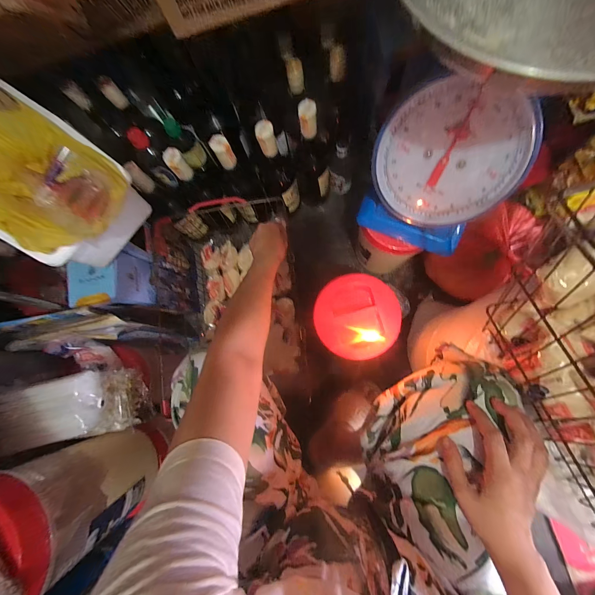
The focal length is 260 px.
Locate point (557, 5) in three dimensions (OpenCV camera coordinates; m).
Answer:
(0.246, -0.276, 0.243)

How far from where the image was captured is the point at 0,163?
37.7 cm

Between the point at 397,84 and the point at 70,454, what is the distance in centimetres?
87.7

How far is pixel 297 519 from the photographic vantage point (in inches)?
13.28

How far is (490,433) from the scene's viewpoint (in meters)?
0.283

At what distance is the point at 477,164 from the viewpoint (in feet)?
1.238

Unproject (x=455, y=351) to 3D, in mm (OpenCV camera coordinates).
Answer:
(251, 86, 408)

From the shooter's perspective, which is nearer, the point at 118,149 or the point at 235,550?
the point at 235,550

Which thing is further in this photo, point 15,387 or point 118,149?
point 118,149

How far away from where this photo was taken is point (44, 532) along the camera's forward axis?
0.951 ft

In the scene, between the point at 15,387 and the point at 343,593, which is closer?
the point at 343,593

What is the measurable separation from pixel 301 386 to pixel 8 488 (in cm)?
48.7

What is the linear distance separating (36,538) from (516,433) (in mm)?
537

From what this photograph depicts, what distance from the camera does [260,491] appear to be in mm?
352

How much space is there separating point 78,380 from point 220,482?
1.161 ft

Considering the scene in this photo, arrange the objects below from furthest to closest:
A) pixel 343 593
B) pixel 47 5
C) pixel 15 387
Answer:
pixel 15 387 → pixel 47 5 → pixel 343 593

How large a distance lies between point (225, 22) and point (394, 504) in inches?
29.59

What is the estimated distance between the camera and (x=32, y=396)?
0.402 m

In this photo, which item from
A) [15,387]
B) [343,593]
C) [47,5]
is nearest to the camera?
[343,593]

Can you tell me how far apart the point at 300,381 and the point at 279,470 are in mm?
261

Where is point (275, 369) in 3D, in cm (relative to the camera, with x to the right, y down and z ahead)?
(-5.4, 17.7, 63.4)

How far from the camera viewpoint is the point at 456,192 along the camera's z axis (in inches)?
16.25

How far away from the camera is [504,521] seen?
0.852 feet
